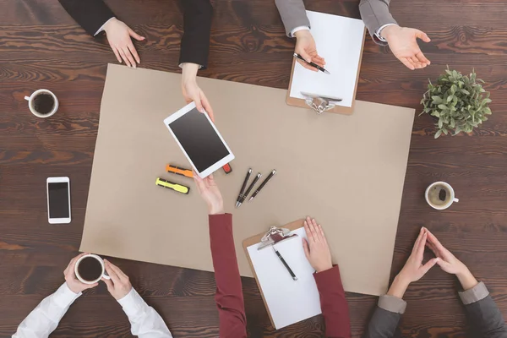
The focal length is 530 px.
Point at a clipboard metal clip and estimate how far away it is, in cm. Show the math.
Location: (275, 237)
Edges: (257, 248), (295, 233)
Size in the image = √((295 − 257)² + (248 − 233)²) = 41 px
Actual size ≈ 12.8 cm
Depth = focal length × actual size ÷ size in the image = 530 × 12.8 ÷ 41 = 165.5 cm
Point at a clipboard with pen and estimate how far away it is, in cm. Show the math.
Location: (336, 66)
Edges: (316, 111), (345, 17)
Size in the image = √((345 − 316)² + (111 − 17)²) = 98 px
Actual size ≈ 31.2 cm
Depth = focal length × actual size ÷ size in the image = 530 × 31.2 ÷ 98 = 168.7 cm
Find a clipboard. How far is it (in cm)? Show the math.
Location: (257, 241)
Edges: (271, 324), (280, 226)
Size in the image = √((280 − 271)² + (324 − 226)²) = 98 px
Actual size ≈ 31.1 cm
Depth = focal length × actual size ÷ size in the image = 530 × 31.1 ÷ 98 = 168.2 cm
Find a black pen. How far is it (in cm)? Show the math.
Location: (311, 63)
Edges: (294, 54), (329, 73)
Size in the image = √((329 − 294)² + (73 − 54)²) = 40 px
Actual size ≈ 12.5 cm
Depth = focal length × actual size ÷ size in the image = 530 × 12.5 ÷ 40 = 165.6 cm
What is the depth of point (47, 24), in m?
1.687
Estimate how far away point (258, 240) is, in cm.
167.2
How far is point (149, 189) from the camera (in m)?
1.668
